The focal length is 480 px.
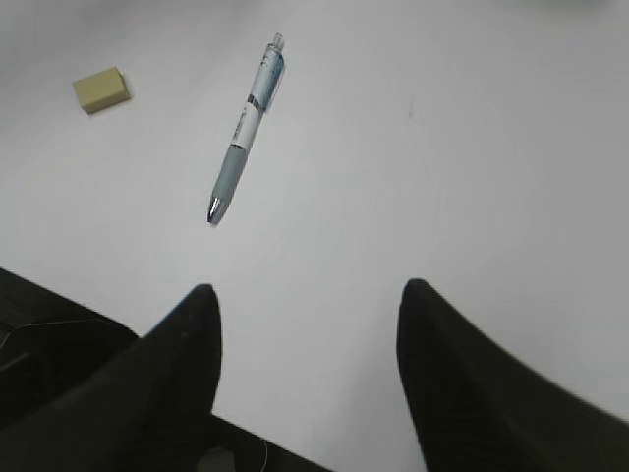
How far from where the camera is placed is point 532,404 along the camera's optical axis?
0.07 m

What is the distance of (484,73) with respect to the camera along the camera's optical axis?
0.34m

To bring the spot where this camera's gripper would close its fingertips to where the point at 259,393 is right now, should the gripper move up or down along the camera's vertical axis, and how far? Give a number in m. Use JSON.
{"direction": "down", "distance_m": 0.079}

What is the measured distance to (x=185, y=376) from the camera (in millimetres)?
91

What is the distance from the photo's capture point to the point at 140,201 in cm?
31.9

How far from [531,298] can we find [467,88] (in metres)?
0.15

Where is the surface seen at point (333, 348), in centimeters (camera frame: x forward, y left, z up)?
(29.4, -1.0, -7.9)

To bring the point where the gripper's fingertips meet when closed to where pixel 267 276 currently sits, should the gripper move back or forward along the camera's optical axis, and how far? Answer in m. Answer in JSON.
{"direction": "forward", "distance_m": 0.185}

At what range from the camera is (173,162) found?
327 mm

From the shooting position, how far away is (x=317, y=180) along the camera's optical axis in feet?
1.06

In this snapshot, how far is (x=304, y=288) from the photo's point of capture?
0.996 ft

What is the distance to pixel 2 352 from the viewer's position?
733mm

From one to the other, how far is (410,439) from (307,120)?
0.21 m

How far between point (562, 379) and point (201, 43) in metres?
0.33

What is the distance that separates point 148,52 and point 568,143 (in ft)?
0.99

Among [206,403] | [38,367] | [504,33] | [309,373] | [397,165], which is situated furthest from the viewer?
[38,367]

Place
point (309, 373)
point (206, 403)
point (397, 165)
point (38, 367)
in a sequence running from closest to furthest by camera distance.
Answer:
point (206, 403)
point (309, 373)
point (397, 165)
point (38, 367)

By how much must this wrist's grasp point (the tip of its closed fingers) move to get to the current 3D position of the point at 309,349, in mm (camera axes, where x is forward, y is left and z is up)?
(172, 3, -55)

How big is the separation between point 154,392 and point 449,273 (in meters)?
0.26

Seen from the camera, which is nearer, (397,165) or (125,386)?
(125,386)

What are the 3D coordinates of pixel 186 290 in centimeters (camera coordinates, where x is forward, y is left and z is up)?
(30.4, 8.2, -4.6)

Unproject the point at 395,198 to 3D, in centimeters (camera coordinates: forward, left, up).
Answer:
(32.0, -5.2, 1.3)

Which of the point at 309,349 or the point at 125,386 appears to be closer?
the point at 125,386

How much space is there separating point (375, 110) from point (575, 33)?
0.521 ft

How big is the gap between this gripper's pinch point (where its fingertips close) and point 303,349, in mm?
181

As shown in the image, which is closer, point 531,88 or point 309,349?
point 309,349

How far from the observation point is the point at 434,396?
3.72 inches
